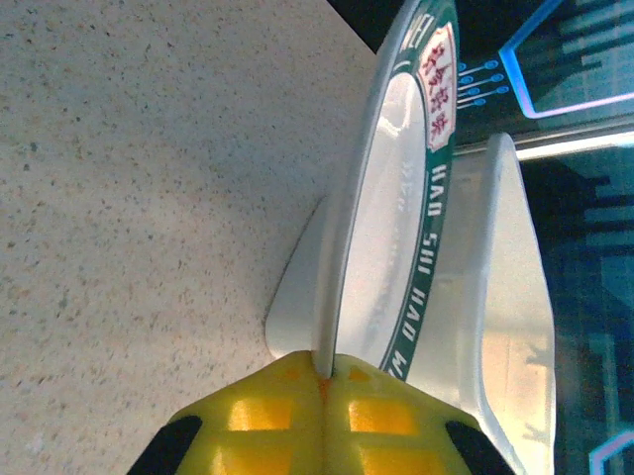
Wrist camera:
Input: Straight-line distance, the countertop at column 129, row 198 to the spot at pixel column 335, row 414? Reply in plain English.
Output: That's roughly 21.7 cm.
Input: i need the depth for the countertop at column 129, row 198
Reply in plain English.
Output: The countertop at column 129, row 198 sits about 23.7 cm away.
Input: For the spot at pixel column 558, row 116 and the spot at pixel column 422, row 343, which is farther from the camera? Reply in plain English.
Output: The spot at pixel column 558, row 116 sits farther back.
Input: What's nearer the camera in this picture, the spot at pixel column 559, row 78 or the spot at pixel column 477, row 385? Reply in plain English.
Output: It's the spot at pixel column 477, row 385.
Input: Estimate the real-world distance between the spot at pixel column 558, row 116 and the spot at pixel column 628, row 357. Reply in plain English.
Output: Somewhere around 41.4 cm.
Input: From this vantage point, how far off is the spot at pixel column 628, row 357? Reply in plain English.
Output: Looks like 60.9 cm.
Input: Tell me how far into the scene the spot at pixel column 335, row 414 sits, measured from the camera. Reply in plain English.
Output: Looks like 6.4 cm.
